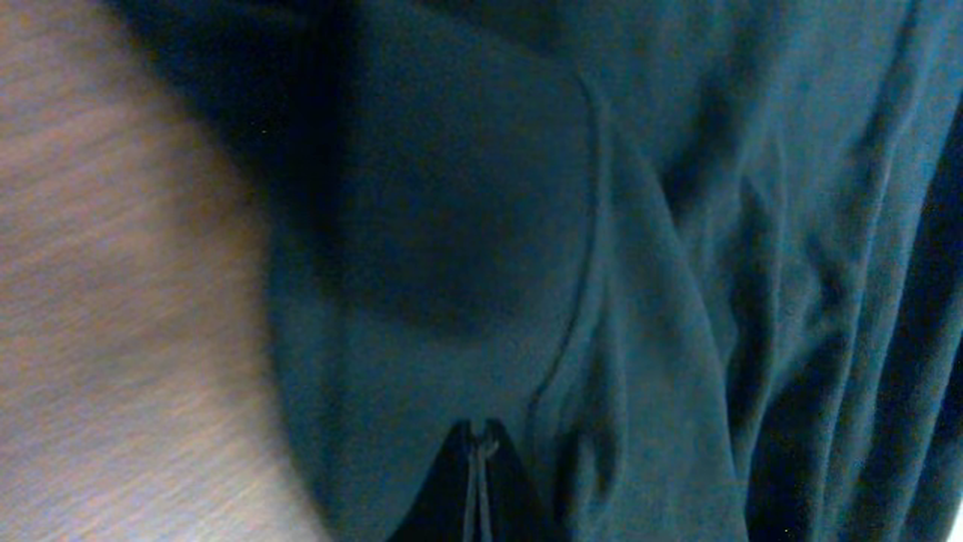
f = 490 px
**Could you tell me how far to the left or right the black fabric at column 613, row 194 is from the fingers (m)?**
right: 0.041

